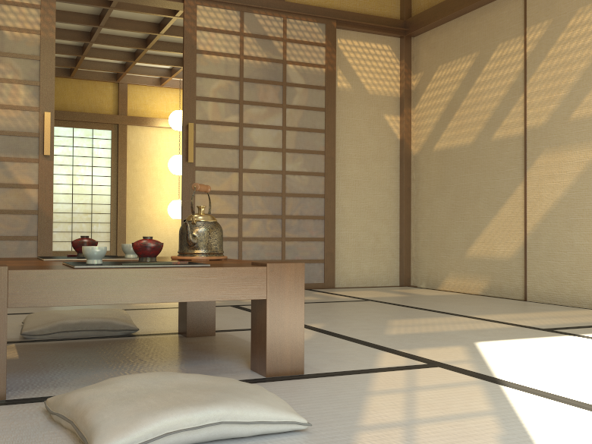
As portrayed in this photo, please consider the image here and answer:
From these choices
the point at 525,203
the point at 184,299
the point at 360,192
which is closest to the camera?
the point at 184,299

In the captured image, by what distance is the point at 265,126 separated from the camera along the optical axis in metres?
5.39

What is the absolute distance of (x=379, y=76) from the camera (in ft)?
19.6

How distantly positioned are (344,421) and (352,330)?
1.54 m

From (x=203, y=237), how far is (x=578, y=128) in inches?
115

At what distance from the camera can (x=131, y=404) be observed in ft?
4.60

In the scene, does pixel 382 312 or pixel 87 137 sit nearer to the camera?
pixel 382 312

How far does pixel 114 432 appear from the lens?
50.8 inches

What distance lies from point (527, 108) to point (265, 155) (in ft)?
6.51

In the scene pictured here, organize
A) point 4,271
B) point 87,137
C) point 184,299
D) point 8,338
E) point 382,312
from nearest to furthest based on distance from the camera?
point 4,271, point 184,299, point 8,338, point 382,312, point 87,137

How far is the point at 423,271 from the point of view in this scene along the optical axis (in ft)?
19.4

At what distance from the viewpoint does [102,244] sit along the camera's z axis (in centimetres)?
1070

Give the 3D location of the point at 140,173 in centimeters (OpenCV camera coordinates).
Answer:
(-256, -80, 1096)

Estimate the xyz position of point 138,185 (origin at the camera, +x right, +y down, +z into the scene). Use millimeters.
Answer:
(-2581, -597, 10950)

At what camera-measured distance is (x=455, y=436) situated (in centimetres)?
148

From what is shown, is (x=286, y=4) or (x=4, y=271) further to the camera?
(x=286, y=4)

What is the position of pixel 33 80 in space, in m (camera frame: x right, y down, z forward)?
(-1.84, -0.99, 4.65)

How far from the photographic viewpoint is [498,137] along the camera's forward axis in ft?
16.7

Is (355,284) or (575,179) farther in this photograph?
(355,284)

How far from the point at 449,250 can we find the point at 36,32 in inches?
141

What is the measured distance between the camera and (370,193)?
5.93 metres

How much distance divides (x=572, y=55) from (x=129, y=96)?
26.1 ft

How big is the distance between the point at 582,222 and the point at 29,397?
3.64m
